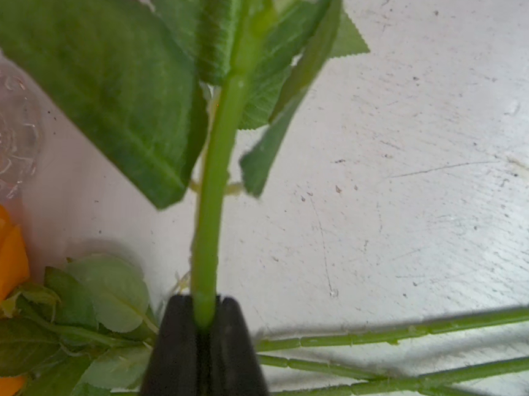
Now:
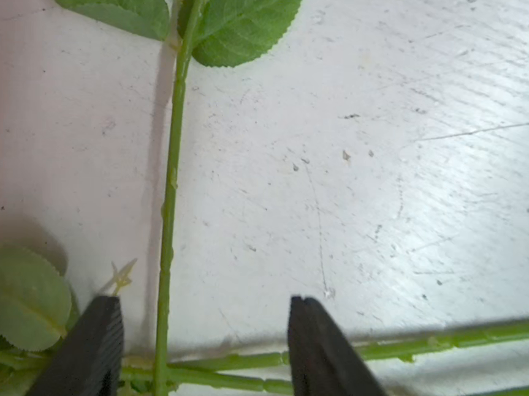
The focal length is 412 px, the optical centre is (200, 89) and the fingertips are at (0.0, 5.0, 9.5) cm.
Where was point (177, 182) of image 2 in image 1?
[220, 211]
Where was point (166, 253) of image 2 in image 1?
[214, 263]
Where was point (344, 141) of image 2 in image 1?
[336, 179]
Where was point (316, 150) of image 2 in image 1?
[317, 186]
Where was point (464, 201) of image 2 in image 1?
[427, 221]
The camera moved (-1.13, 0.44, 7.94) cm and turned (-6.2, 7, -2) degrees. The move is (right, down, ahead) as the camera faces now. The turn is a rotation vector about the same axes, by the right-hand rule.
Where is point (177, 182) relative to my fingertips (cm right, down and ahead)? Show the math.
Same point in image 1: (220, 211)
Lens distortion: small, but non-square pixels can throw off triangulation
Depth by eye ≈ 17.3 cm
Right of the camera ≈ -1.0 cm
Down from the camera ≈ 3.7 cm
Offset = (right, down, depth) - fingertips = (-1.0, 3.7, 17.3) - (0.0, 5.0, 9.5) = (-1.0, -1.3, 7.8) cm
Would the fingertips close on that exact spot? no
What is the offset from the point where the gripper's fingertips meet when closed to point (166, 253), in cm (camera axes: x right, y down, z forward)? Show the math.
Same point in image 1: (214, 263)
Lens distortion: small, but non-square pixels can throw off triangulation
Depth by eye ≈ 17.3 cm
Right of the camera ≈ -1.4 cm
Down from the camera ≈ 6.5 cm
Offset = (right, down, depth) - fingertips = (-1.4, 6.5, 17.3) - (0.0, 5.0, 9.5) = (-1.4, 1.5, 7.8) cm
Would the fingertips close on that exact spot? no
